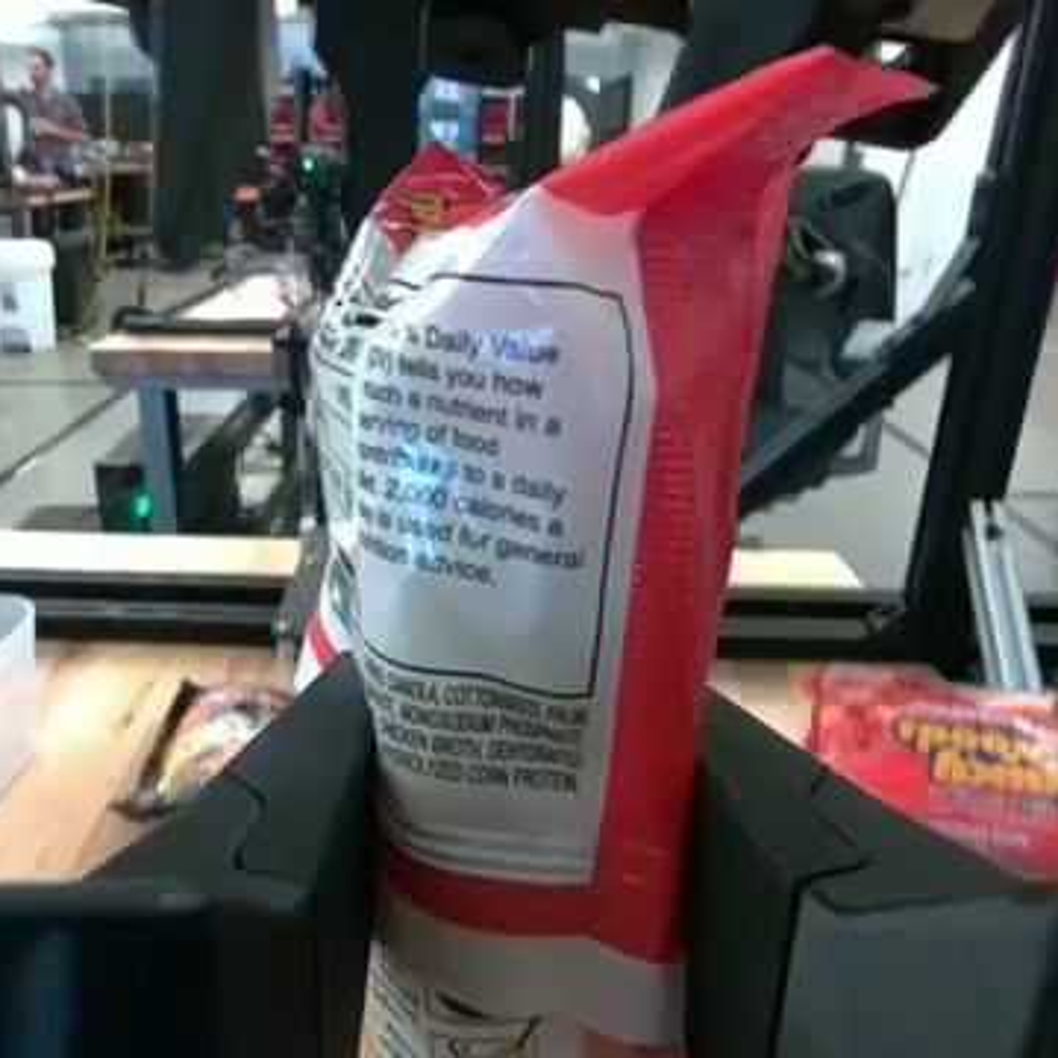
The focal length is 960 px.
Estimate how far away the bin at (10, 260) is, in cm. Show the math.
Physical span ~ 58.3 cm
Edge pixels: (13, 242), (13, 345)
Apparent span = 345 - 242 = 103 px
Depth = focal length * physical span / apparent span = 960 * 58.3 / 103 = 543.4 cm
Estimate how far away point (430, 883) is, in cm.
8.2
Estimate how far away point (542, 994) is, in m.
0.082
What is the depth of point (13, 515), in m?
3.270
